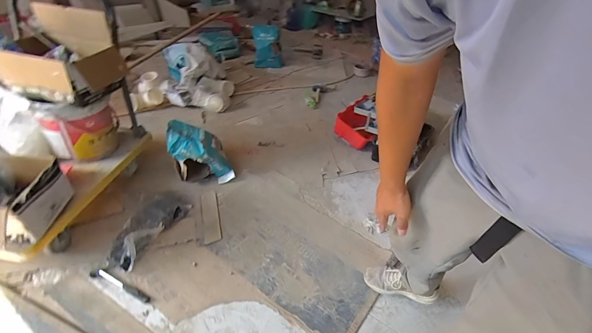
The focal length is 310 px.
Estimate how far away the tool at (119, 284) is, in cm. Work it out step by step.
Opposite edges: (91, 271), (150, 299)
True span parallel to the image plane ~ 25.0 cm
Apparent span = sqrt((150 - 91)**2 + (299 - 271)**2) = 65 px
Depth = focal length * true span / apparent span = 310 * 25.0 / 65 = 119.2 cm
